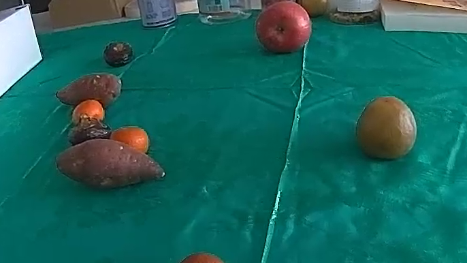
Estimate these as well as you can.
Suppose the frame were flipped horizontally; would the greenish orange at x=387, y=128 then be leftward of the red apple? yes
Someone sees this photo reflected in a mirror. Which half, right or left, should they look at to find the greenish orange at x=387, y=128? left
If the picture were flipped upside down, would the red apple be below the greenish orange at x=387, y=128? yes
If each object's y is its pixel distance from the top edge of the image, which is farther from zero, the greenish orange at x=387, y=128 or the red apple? the greenish orange
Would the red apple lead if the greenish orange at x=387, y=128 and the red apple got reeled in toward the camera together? no
